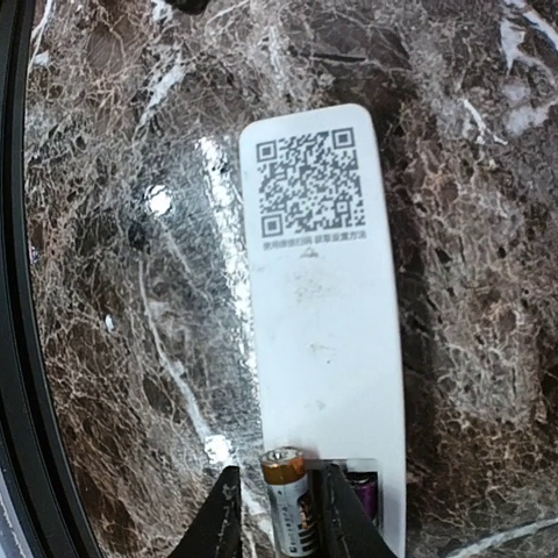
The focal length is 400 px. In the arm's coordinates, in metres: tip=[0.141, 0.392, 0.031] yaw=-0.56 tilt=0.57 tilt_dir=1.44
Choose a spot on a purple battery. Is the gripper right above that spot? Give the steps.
Purple battery: pixel (364, 483)
Going straight down, the gripper lands at: (281, 482)
Offset right in the picture ≈ 0.021 m
Offset up in the picture ≈ 0.002 m
Picture right, in the arm's axes = (cos(yaw), sin(yaw)) = (cos(-0.56), sin(-0.56)) = (0.847, -0.531)
Picture up, in the arm's axes = (-sin(yaw), cos(yaw)) = (0.531, 0.847)
Move = offset right × picture right + offset up × picture up = 0.021 × (0.847, -0.531) + 0.002 × (0.531, 0.847) = (0.019, -0.009) m
Target = tip + move = (0.141, 0.392) + (0.019, -0.009) = (0.160, 0.383) m
Distance to move = √(0.019² + (-0.009)²) = 0.021 m
Lined up (within 0.02 m)? 0.021 ≥ 0.02, so no
